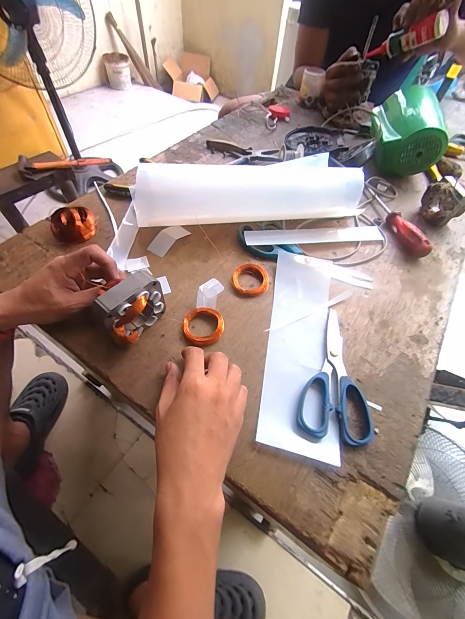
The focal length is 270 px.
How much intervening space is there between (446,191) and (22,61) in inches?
62.99

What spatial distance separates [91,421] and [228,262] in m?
0.630

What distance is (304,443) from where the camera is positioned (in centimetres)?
30.2

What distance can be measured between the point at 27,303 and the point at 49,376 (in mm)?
555

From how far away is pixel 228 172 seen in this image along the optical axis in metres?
0.450

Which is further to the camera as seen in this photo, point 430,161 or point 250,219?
point 430,161

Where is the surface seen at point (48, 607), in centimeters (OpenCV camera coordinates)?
(-21.5, 34.8, 31.8)

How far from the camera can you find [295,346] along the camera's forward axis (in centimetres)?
37.3

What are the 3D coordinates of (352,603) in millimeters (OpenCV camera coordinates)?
(264, 646, 599)

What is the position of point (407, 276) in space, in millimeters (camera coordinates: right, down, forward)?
(296, -56, 462)

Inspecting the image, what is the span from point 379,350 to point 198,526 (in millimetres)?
308

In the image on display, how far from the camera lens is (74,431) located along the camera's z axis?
74.1 cm

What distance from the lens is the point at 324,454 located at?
294 millimetres

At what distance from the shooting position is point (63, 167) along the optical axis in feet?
3.037

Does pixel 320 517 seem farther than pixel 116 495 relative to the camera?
No

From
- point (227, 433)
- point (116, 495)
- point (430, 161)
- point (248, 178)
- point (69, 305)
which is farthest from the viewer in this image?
point (116, 495)

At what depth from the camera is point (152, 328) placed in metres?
0.374

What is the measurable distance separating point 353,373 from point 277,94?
3.066ft

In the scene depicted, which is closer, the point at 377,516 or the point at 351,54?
the point at 377,516

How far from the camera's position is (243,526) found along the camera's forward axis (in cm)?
64.7

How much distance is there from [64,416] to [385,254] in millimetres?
876

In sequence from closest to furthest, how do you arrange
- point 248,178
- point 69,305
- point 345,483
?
point 345,483 < point 69,305 < point 248,178
